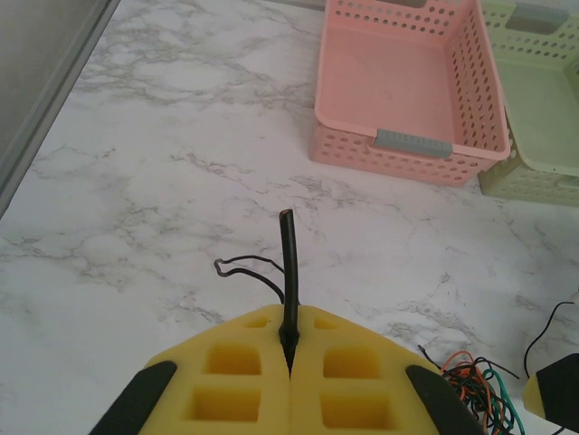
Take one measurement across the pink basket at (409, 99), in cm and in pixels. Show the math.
Physical size ≈ 22.0 cm
Opposite edges: (317, 93), (500, 93)
Size in the image = 500 - 317 = 183 px
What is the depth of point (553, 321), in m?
0.374
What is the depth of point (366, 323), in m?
0.348
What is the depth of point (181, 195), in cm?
38.5
